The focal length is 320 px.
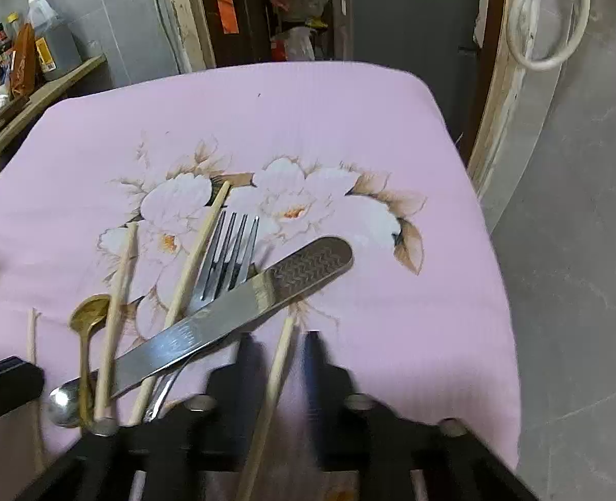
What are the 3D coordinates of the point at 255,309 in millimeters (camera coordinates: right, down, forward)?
(-22, 25, 129)

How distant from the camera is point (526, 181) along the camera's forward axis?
26.64 inches

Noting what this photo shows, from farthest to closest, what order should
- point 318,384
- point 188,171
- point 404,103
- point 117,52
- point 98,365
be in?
point 117,52
point 404,103
point 188,171
point 98,365
point 318,384

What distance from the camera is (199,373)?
0.11 meters

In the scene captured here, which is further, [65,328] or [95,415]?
[65,328]

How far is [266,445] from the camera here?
0.315ft

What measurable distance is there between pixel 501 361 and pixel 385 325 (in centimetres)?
6.0

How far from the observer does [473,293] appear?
137 mm

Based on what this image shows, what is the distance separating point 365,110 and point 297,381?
0.675 ft

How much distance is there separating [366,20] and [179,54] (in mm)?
563

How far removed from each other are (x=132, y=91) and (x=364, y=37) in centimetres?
79.2

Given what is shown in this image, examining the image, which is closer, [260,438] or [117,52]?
[260,438]

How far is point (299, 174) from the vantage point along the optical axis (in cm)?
18.9

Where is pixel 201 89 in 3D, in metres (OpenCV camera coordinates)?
(-0.100, -0.160, 0.269)

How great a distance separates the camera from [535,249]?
633 millimetres

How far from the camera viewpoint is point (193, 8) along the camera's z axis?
0.48 metres

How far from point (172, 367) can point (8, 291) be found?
0.15 m

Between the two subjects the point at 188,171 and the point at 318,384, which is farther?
the point at 188,171

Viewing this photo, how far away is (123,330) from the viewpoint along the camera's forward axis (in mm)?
127

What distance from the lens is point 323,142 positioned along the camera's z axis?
208 mm

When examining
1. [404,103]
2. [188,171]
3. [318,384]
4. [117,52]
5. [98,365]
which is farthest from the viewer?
[117,52]

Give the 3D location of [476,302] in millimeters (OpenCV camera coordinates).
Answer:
(81, 24, 134)

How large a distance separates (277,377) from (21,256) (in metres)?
0.21
